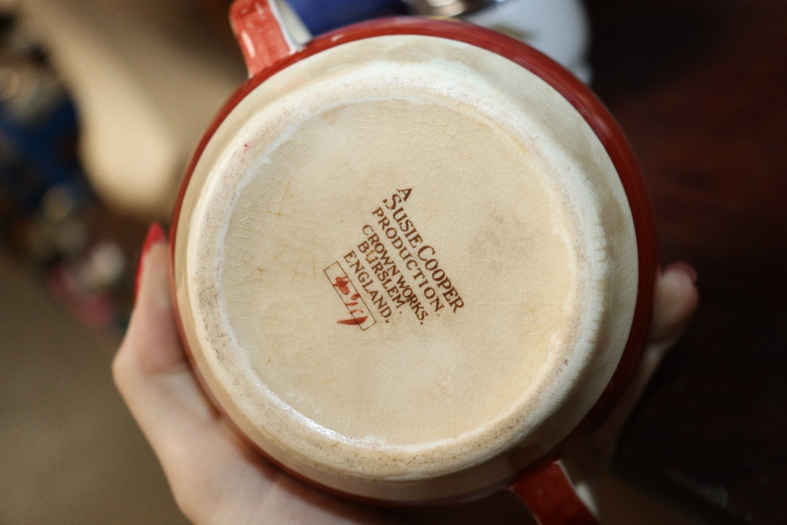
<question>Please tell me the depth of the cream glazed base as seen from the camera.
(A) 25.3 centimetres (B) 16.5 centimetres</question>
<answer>(B) 16.5 centimetres</answer>
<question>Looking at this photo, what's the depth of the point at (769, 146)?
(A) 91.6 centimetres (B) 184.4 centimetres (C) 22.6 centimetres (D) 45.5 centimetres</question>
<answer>(C) 22.6 centimetres</answer>
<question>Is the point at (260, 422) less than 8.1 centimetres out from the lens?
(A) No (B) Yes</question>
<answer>(A) No</answer>
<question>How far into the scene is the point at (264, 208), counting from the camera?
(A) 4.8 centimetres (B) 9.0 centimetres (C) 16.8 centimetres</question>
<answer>(C) 16.8 centimetres</answer>
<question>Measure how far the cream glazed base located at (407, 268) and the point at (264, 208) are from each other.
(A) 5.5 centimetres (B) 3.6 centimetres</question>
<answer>(B) 3.6 centimetres</answer>
